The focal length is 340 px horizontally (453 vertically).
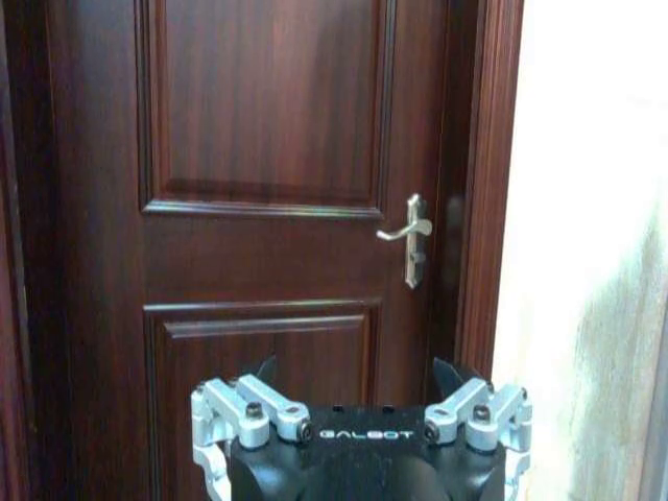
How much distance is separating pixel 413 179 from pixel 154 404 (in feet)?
1.876

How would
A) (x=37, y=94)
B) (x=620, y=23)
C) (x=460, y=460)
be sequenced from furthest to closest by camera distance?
(x=620, y=23) > (x=37, y=94) > (x=460, y=460)

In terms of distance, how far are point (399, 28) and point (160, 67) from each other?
42.4cm

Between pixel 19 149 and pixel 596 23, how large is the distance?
94.8cm

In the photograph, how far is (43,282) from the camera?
1.618 ft

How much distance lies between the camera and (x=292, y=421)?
5.08 inches

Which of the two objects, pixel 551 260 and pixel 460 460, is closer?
pixel 460 460

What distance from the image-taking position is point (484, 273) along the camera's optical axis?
1.981 feet

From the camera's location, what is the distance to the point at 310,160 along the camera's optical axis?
2.050 feet

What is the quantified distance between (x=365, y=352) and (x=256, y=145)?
364 mm

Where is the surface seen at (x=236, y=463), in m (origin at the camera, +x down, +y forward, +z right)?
(0.057, 0.123, -0.036)

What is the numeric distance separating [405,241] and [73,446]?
645 mm

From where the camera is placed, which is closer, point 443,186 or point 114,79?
point 114,79

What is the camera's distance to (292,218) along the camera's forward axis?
2.055 feet

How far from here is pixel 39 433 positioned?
490mm

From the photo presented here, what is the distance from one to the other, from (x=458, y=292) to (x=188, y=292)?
48.5cm

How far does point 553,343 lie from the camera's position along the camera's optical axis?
2.234 ft

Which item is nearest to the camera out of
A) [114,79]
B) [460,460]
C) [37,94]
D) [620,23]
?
[460,460]

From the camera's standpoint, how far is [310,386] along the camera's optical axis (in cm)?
66.5

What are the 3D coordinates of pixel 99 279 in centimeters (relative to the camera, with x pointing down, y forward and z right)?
(3.0, 55.8, -38.6)

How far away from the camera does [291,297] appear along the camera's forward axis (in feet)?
2.096

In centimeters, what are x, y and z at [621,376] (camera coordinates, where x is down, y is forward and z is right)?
(19.9, 73.1, 62.5)
